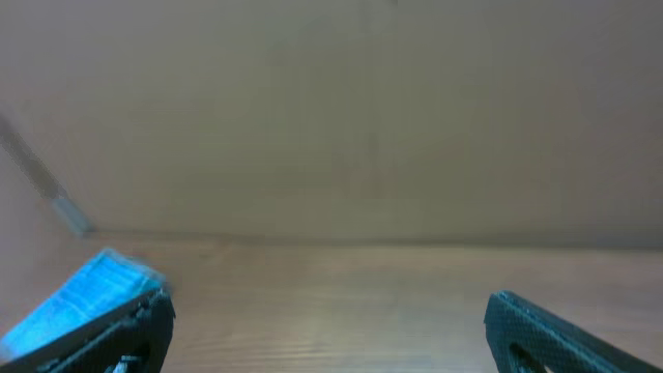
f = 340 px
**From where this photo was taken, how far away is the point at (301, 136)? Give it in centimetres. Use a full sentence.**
The point at (301, 136) has a depth from the camera of 61.2 cm.

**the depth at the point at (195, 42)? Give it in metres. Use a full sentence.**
In this image, the depth of the point at (195, 42) is roughly 0.537 m.

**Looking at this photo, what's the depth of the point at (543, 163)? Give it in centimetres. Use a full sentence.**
Along the camera's viewing axis, the point at (543, 163) is 56.0 cm out.

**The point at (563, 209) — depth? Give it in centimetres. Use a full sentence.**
Measured from the camera, the point at (563, 209) is 60.9 cm away.

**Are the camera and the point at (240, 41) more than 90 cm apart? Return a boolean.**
False

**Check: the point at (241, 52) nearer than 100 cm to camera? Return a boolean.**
True

